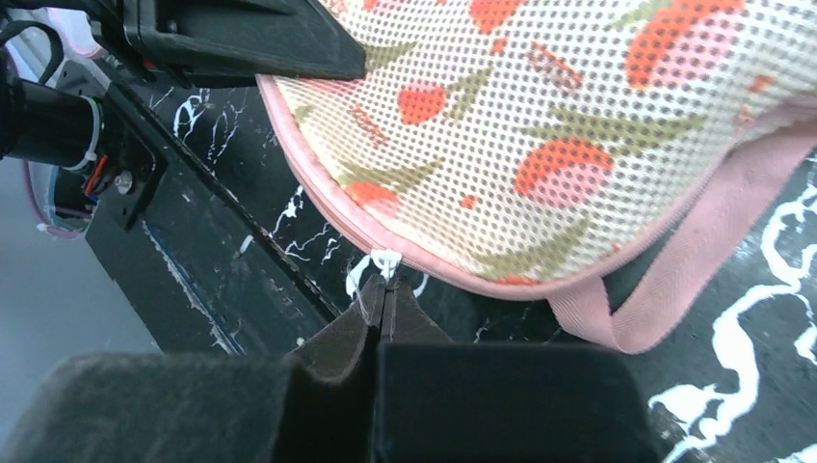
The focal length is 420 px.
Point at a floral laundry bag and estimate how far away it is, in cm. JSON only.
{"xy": [548, 124], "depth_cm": 12.8}
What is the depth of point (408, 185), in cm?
14.8
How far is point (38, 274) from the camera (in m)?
0.41
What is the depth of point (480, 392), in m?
0.03
